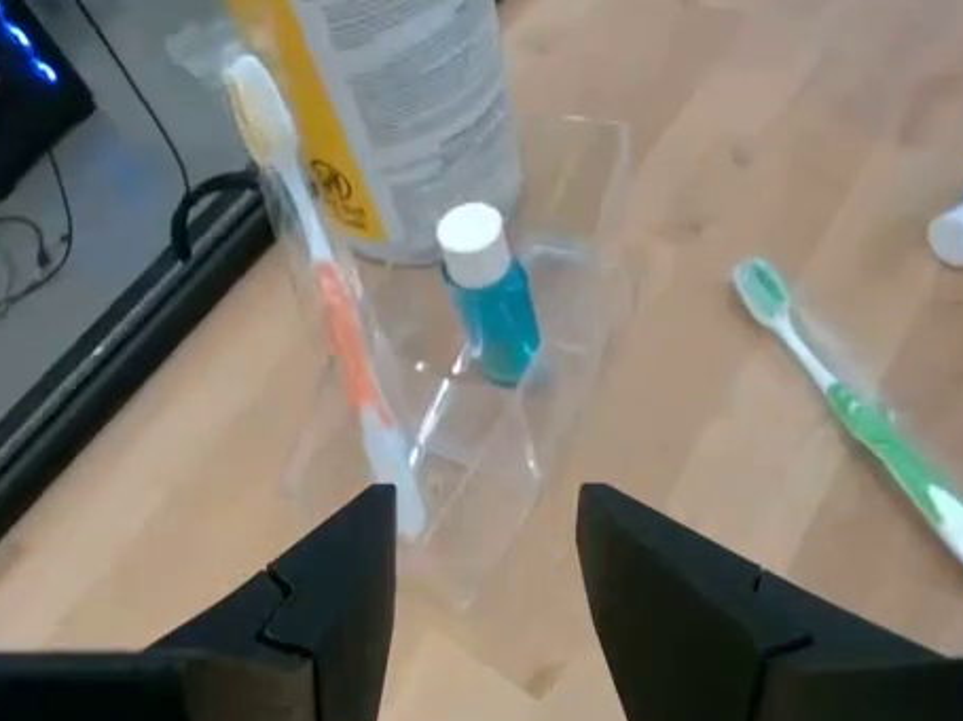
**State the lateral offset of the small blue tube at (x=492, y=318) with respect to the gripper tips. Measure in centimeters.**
right by 1.6

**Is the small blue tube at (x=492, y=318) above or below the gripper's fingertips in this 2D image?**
Above

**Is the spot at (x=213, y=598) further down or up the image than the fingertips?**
Down

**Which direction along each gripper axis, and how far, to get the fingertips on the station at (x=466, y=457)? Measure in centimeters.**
right by 0.9, down by 7.4 and forward by 17.0

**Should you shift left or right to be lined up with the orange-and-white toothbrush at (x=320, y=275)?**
left

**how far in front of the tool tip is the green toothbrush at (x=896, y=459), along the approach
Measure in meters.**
0.123

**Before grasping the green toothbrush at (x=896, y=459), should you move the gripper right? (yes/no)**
Yes

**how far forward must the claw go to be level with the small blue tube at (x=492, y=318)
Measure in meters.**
0.157

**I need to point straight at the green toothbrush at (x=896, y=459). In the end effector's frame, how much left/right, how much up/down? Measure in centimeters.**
right by 15.9 and down by 5.2

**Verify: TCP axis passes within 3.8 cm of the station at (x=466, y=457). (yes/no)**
No

